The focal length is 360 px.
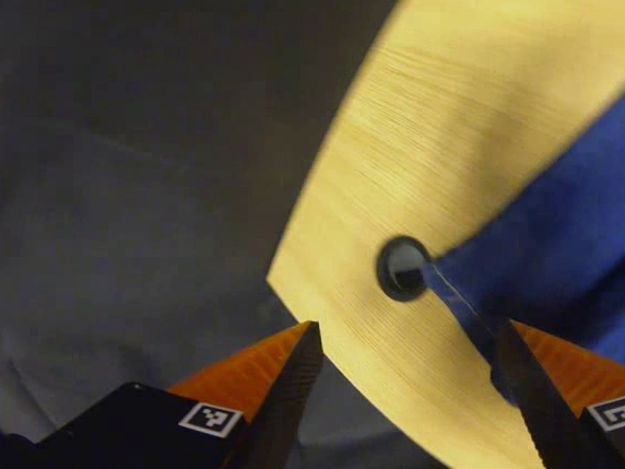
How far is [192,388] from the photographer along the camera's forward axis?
0.343 ft

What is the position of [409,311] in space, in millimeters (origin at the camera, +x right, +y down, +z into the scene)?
(79, 76, 284)

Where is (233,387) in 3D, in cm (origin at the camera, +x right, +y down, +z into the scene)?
(-3.0, 5.9, 10.8)

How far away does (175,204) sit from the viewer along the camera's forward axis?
1.036 ft

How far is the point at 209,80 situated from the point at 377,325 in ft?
0.92

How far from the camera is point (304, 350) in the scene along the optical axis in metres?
0.14

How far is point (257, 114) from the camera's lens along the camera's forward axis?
0.31 meters

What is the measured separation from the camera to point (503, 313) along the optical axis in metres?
0.21

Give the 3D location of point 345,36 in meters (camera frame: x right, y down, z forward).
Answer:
(0.022, -0.220, 0.294)

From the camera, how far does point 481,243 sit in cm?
22.5

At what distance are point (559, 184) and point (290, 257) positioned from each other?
0.978ft

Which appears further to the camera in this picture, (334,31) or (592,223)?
(334,31)

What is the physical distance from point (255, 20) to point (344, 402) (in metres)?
0.56

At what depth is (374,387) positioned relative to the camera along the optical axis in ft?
1.05

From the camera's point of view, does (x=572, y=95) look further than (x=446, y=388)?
No

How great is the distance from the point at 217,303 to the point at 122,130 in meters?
0.26

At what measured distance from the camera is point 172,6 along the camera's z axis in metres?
0.18

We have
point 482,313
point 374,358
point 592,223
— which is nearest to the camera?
point 592,223

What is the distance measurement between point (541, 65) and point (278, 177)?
28.7 centimetres

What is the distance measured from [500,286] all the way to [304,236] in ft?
0.73

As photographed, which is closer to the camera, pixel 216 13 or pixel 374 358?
pixel 216 13

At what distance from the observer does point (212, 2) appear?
20.0 centimetres

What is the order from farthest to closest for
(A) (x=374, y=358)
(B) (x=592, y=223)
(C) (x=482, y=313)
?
(A) (x=374, y=358) → (C) (x=482, y=313) → (B) (x=592, y=223)
